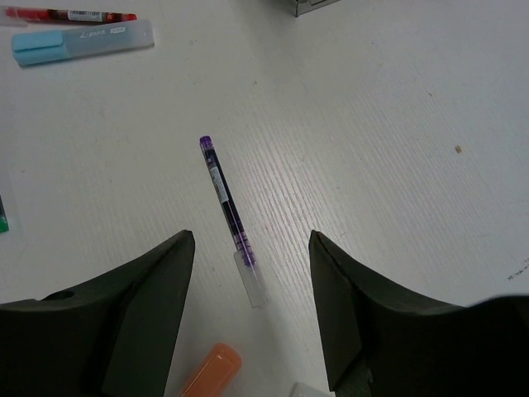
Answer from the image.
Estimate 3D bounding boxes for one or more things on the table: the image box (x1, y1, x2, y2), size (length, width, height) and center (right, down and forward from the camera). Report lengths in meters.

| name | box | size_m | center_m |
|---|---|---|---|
| light blue highlighter | [12, 20, 155, 65] | [0.114, 0.023, 0.016] | [-0.155, -0.135, 0.282] |

